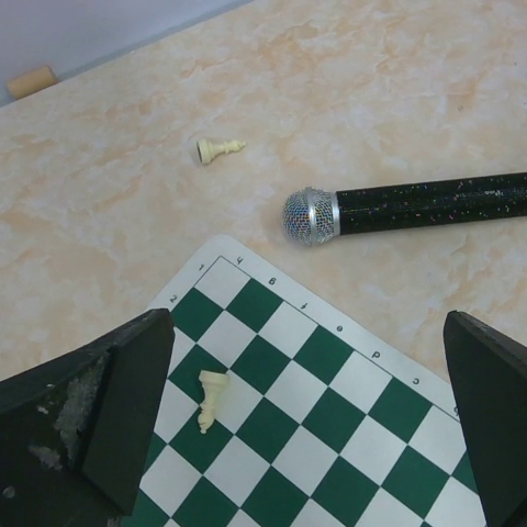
**Question:** Is the black microphone offset to the right relative to the end effector?
**Answer:** yes

**Question:** If I nudge the gripper to the left, will it move toward the chessboard at <329, 449>?
**Answer:** no

**Question:** For moving the chessboard at <329, 449> to the black microphone, state the direction in the image: up or down.
**Answer:** up

